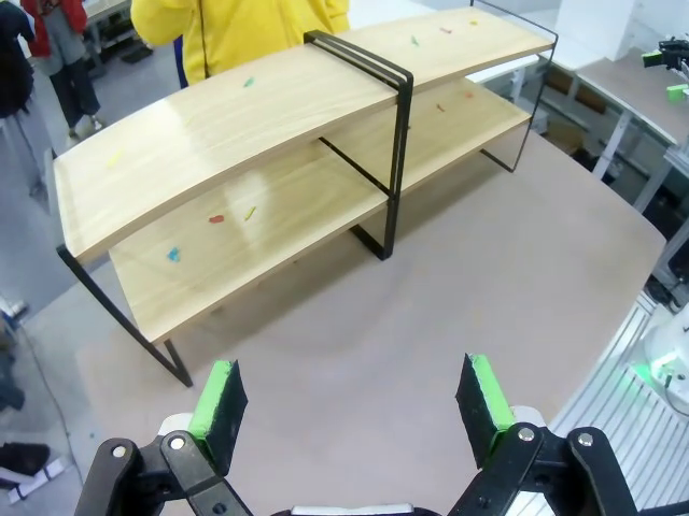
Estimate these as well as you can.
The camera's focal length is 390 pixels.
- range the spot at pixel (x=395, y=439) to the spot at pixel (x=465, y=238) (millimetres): 403
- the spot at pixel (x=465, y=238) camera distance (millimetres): 735
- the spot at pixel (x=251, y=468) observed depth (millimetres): 499
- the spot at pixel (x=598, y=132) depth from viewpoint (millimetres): 2439
